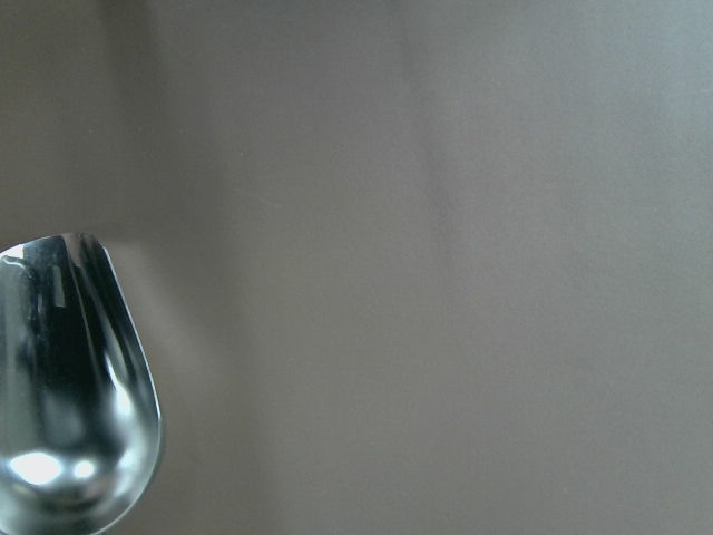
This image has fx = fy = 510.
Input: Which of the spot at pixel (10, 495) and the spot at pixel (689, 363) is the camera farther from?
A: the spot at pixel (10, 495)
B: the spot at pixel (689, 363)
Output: B
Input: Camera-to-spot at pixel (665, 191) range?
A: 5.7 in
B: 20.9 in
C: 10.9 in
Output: C
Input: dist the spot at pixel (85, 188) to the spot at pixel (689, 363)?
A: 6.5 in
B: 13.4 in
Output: B
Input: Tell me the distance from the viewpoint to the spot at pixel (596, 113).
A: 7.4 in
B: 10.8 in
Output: B
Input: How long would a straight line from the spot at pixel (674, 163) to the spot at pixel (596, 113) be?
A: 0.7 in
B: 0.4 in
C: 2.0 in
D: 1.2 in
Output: C
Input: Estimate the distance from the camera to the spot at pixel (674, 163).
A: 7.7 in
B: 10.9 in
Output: B
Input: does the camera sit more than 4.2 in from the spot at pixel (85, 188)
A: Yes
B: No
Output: A
